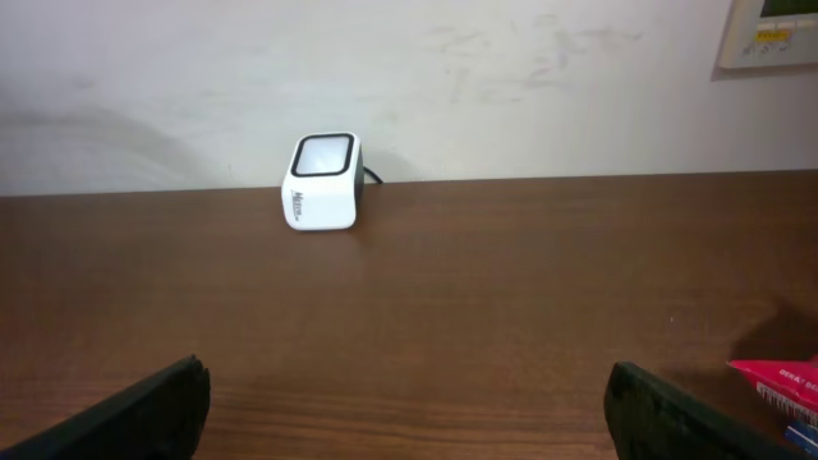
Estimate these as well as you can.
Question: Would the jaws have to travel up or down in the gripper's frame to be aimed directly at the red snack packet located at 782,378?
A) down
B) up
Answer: A) down

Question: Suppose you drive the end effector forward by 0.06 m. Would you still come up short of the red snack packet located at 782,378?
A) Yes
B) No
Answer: A) Yes

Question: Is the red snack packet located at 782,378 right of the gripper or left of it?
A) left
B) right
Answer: B) right

